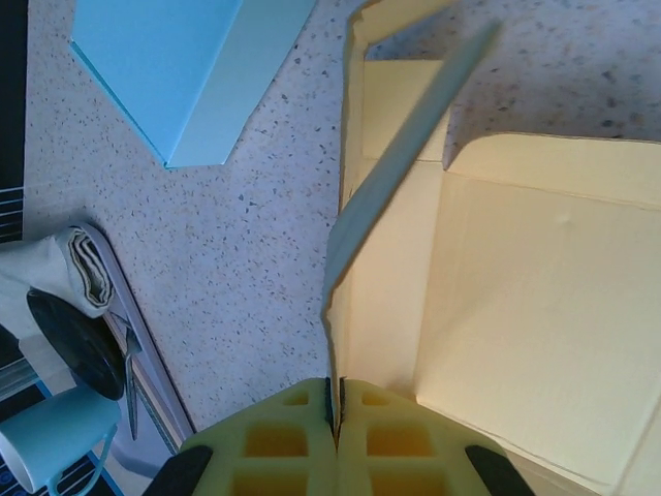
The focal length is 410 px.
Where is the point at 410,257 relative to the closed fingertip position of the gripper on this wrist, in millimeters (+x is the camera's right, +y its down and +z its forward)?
(35, -32, 96)

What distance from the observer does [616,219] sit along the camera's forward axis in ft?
0.479

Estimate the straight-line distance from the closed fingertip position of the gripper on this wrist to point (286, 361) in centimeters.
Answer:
20.3

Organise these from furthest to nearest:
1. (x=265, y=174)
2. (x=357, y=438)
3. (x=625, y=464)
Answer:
(x=265, y=174), (x=625, y=464), (x=357, y=438)

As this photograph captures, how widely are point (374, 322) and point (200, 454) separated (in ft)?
0.504

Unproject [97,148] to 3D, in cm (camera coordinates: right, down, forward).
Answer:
(-19.6, -8.7, 33.5)

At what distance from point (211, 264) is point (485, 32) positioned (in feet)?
0.749

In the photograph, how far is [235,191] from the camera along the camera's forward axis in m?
0.261

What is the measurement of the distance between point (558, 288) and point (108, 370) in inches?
16.37

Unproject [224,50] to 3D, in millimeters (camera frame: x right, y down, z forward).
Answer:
(-48, -89, 178)

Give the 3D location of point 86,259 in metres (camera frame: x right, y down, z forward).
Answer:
(-0.220, 0.007, 0.359)

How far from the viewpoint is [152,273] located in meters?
0.351

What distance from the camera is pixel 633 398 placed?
6.25 inches

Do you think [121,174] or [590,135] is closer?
[590,135]

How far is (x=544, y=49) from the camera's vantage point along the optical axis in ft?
0.482

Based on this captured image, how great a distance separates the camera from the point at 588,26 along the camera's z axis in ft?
0.453

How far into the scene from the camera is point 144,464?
509 mm

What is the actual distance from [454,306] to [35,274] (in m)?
0.405

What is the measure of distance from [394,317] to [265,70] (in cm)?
14.1

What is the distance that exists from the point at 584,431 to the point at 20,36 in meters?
0.486

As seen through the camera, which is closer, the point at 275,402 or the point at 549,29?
the point at 275,402

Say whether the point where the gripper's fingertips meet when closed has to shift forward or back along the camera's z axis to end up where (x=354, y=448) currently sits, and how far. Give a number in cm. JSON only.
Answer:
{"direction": "back", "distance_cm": 3.2}

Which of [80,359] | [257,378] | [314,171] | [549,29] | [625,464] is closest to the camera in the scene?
[549,29]

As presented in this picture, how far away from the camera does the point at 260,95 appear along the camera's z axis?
8.66 inches

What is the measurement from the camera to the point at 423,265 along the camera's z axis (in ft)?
0.616

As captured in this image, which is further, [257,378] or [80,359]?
[80,359]

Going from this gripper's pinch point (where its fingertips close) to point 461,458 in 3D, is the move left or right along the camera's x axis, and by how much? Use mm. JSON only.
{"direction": "right", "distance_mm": 17}
